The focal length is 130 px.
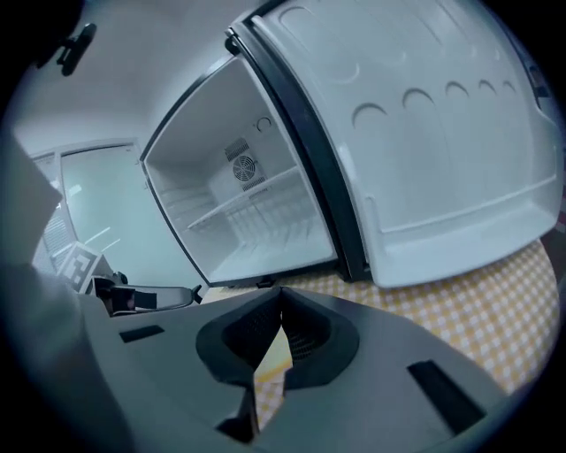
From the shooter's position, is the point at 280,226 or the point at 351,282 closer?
the point at 351,282

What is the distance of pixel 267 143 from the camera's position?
14.50 inches

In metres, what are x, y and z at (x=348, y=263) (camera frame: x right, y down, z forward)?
(0.096, 0.057, 0.182)

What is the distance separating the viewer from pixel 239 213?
1.587 ft

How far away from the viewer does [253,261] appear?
0.361 m

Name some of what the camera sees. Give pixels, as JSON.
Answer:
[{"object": "plate", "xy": [272, 355]}]

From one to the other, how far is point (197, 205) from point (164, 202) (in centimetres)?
11.2

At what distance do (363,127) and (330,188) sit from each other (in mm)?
73

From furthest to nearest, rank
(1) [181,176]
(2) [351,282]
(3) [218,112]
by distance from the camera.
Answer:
(1) [181,176], (3) [218,112], (2) [351,282]

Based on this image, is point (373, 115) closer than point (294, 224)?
Yes

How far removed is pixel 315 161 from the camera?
0.448 feet

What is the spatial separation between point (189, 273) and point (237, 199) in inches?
62.65

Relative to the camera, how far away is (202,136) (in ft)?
1.031

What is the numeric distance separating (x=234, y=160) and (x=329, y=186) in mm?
382

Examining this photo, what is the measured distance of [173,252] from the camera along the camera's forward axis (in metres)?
1.233

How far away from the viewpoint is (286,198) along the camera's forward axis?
0.424 metres

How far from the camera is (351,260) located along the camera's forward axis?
6.94 inches

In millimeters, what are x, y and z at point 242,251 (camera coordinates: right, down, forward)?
(-143, 96, 456)
